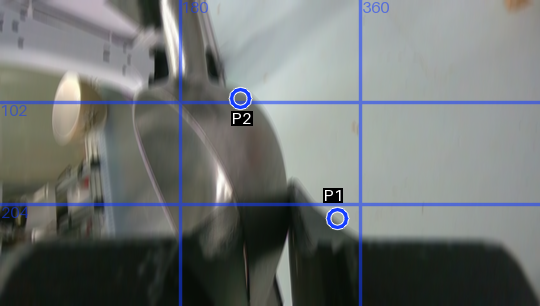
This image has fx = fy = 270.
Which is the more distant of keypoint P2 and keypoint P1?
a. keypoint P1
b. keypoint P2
a.
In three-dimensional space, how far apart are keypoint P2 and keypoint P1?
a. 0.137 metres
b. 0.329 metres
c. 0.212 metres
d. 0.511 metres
b.
